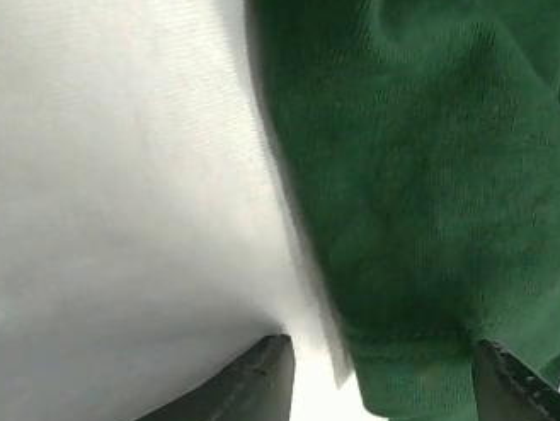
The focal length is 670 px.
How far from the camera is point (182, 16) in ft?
0.35

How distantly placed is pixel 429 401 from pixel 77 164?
0.328 ft

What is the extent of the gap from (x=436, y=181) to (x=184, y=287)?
55mm

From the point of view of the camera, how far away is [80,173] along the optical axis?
0.10 metres

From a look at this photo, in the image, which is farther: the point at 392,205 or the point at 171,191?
the point at 392,205

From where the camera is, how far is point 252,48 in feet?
0.39

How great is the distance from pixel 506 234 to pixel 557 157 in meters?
0.02

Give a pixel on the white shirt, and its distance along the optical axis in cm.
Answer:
[29,149], 9.5 cm

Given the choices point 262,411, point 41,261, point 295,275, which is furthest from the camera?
point 295,275

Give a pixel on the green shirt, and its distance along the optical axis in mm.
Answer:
[436, 115], 132 mm

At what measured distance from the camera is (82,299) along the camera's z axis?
106 millimetres

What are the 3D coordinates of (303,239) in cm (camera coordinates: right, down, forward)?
(0.5, 0.6, 14.1)

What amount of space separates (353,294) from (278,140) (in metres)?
0.04

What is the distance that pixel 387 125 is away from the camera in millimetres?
128

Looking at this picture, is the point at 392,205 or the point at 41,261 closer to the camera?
the point at 41,261

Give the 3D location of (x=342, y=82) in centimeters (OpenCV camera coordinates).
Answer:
(1.1, -2.2, 12.0)

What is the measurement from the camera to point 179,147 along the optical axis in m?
0.11

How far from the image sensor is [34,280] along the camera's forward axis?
0.327ft

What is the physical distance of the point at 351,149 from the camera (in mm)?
129
